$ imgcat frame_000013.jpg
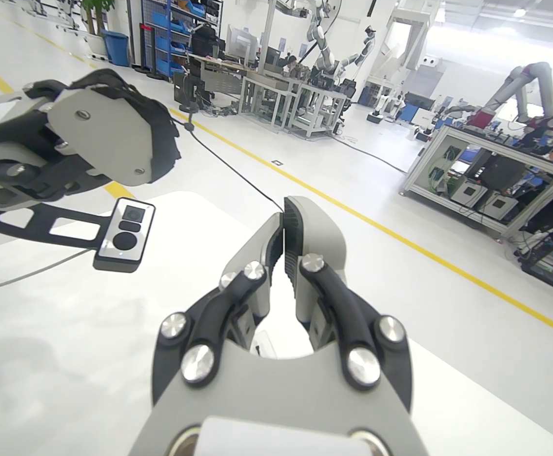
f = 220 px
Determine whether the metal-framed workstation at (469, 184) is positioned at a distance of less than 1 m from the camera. No.
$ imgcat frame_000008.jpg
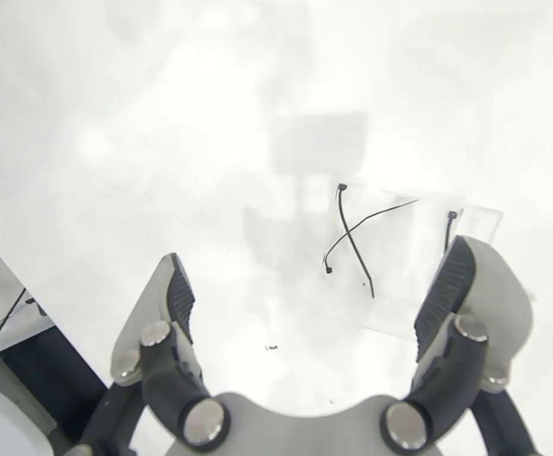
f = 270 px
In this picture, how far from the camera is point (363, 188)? About 0.18 m.
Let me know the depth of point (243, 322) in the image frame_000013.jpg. About 0.08 m.
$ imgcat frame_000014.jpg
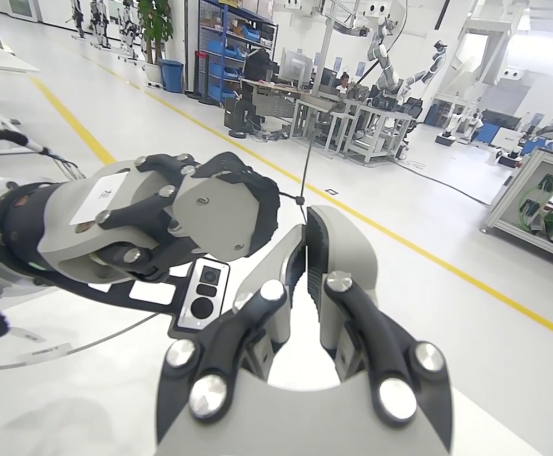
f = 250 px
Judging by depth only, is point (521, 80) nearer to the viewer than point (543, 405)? No.
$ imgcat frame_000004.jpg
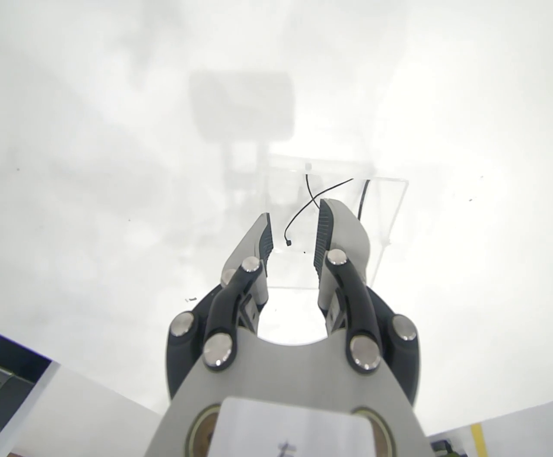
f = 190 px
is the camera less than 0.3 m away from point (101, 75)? Yes.
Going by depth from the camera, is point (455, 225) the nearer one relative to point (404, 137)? No.
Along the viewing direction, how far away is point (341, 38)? About 0.12 m.
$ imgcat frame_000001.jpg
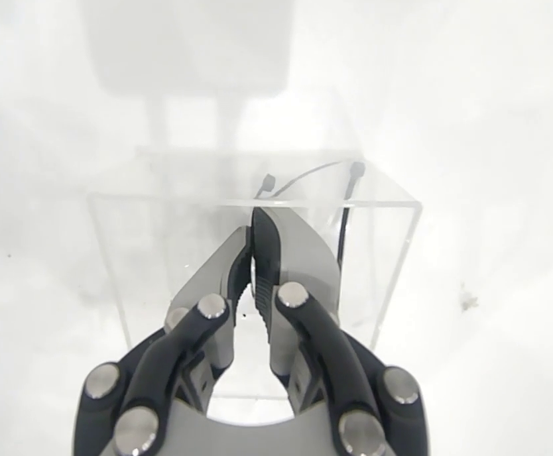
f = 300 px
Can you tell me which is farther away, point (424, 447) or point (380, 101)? Point (380, 101).
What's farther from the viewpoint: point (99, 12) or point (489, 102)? Point (489, 102).
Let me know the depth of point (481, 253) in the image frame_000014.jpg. About 2.09 m.
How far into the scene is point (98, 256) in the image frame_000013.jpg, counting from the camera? About 0.20 m.
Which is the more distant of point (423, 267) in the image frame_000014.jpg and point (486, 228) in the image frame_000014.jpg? Point (486, 228) in the image frame_000014.jpg.
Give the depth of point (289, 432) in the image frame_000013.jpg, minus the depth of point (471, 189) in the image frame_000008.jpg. -0.11 m.
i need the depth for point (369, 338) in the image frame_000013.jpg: About 0.06 m.
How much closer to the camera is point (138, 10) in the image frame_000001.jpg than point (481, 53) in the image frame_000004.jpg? 0.04 m.
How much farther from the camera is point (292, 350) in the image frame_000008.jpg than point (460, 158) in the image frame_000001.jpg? 0.11 m.
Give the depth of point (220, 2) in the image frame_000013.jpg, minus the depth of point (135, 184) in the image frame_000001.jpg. 3.74 m.
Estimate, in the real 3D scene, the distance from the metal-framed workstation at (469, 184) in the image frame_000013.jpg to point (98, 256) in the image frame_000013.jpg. About 3.30 m.
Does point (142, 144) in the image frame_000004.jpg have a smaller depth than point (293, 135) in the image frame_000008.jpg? Yes.
